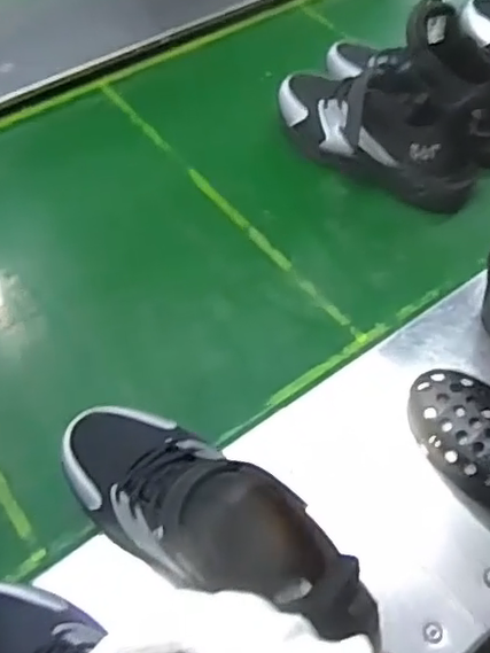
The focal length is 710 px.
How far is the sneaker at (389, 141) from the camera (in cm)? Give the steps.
Edge pixels: (281, 83), (478, 176)
Real size parallel to the image plane ≈ 24.6 cm
Size in the image = √((478 - 281)² + (176 - 83)²) = 218 px
Depth = focal length × real size / size in the image = 710 × 24.6 / 218 = 80.1 cm
